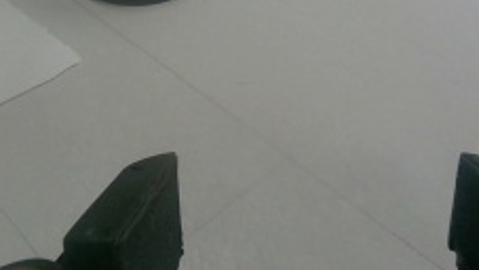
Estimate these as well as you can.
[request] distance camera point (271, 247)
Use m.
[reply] 0.154 meters
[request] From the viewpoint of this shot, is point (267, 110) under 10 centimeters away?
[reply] no
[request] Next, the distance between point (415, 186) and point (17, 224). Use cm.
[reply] 14.4 centimeters
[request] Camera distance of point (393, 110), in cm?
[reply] 20.1 centimeters
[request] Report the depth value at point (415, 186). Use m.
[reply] 0.172 meters
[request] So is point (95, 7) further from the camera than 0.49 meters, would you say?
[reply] no
